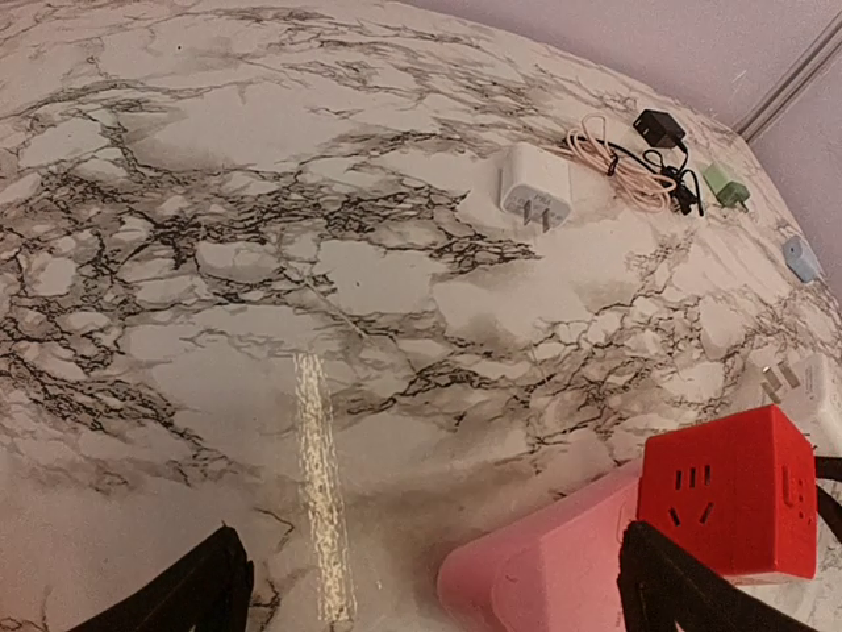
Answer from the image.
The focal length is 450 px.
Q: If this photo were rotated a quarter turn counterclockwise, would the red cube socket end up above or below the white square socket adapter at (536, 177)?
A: above
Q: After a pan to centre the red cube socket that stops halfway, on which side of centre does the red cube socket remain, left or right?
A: right
